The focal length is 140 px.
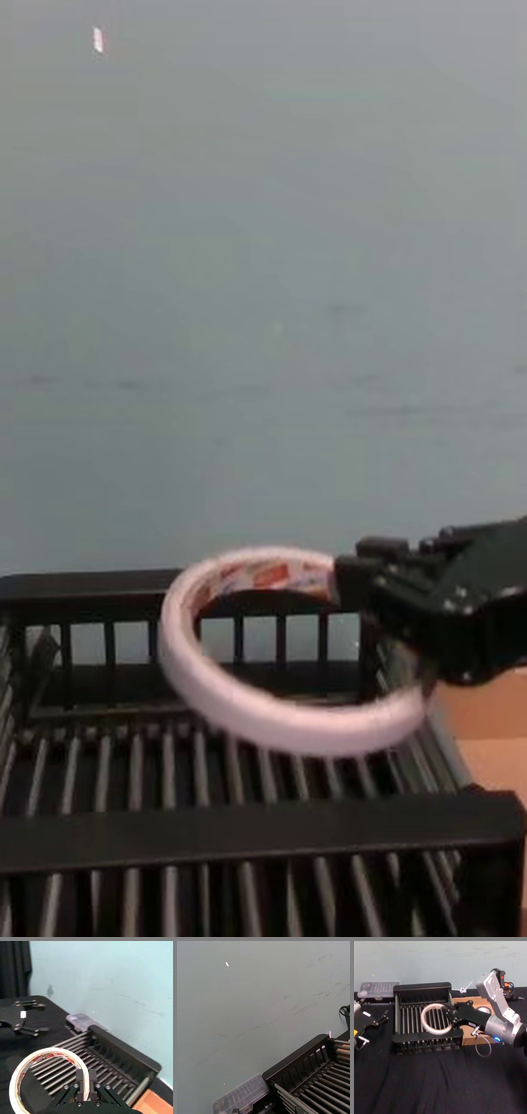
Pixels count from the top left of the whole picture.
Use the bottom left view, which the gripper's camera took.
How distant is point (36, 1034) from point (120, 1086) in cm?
24.0

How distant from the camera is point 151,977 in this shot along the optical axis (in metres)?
0.364

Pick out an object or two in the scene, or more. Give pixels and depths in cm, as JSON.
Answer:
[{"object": "white tape", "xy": [51, 1074], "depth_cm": 34.7}]

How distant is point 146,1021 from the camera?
39.9 centimetres

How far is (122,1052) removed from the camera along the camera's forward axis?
0.356 m

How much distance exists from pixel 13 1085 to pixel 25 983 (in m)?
0.955

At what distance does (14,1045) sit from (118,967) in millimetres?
396

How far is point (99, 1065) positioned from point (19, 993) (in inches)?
32.61

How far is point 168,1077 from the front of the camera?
0.387 metres

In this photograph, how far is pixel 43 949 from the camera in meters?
0.754

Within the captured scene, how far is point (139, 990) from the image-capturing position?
1.297ft

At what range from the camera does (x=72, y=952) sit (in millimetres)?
579

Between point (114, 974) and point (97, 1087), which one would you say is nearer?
point (97, 1087)

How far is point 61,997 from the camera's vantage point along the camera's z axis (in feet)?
2.344

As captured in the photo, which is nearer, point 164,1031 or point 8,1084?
point 8,1084

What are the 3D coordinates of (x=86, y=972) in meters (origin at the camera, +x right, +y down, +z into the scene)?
(0.000, -0.210, 0.540)

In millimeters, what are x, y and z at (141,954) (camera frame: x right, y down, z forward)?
(142, -188, 371)

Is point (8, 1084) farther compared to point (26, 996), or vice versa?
point (26, 996)
